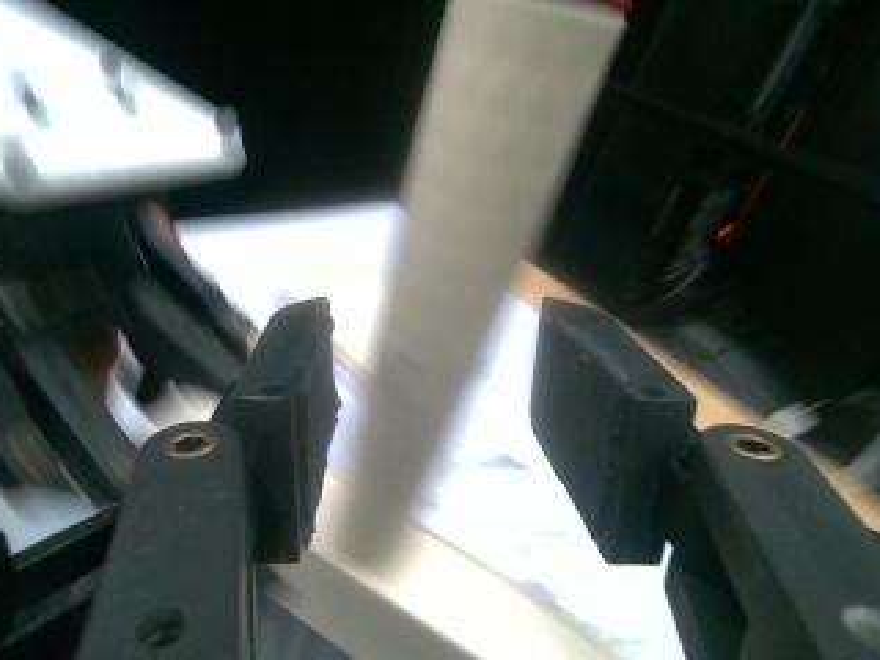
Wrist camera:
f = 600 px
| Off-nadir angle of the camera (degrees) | 55 degrees |
